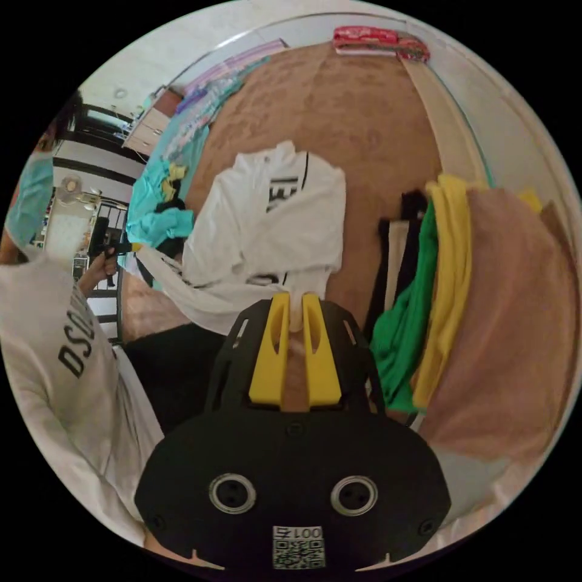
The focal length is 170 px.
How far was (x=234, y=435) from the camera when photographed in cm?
4.2

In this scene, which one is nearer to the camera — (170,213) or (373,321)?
(373,321)

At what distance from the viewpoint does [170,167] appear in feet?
2.014

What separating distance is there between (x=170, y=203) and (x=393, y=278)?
84.4cm

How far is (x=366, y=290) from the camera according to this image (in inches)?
14.75

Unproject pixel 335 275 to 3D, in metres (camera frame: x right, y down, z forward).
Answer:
(0.104, -0.056, 0.405)

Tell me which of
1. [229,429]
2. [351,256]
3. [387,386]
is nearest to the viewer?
[229,429]

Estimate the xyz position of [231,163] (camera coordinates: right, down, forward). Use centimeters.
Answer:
(-23.2, -51.0, 50.4)

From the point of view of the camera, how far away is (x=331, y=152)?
14.25 inches

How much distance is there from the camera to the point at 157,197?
610 millimetres

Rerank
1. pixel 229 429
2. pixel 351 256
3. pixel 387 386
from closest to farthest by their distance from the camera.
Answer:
1. pixel 229 429
2. pixel 387 386
3. pixel 351 256

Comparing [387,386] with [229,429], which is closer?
[229,429]

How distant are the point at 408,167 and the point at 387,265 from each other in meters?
0.288

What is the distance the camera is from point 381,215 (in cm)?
35.0

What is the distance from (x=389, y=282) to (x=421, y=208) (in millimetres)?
192

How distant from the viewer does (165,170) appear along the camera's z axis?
62.9 cm

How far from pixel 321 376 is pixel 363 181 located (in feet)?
1.481

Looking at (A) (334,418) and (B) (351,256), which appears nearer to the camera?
(A) (334,418)

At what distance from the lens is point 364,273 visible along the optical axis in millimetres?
377

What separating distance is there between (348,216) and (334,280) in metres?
0.165

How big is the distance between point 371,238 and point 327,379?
39.0cm

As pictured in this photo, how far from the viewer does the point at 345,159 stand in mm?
350

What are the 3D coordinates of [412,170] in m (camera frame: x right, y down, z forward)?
(0.315, -0.338, 0.303)
